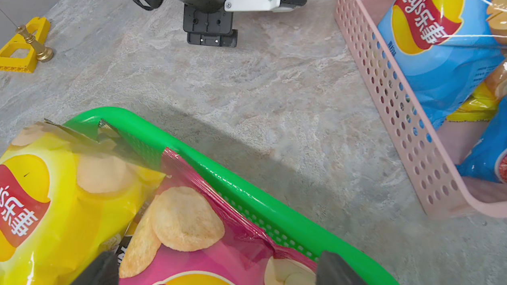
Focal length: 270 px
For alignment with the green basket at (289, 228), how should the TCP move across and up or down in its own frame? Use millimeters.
57 millimeters to the right; 91 millimeters down
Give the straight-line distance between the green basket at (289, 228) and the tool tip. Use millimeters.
143 millimeters
